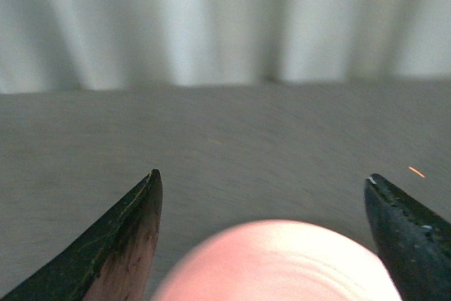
(1) left or right to line up w/ the plate at pixel [276, 267]?
[A] left
[B] right
Solution: B
(2) How far do you have to raise or lower the gripper, in its own frame, to point straight at the plate at pixel [276, 267]?
[A] down 21.3 cm
[B] up 21.3 cm
Solution: A
(3) tcp to the plate at pixel [276, 267] along the approach axis, how far
[A] 12.0 cm
[B] 21.1 cm
[C] 37.1 cm
Solution: A
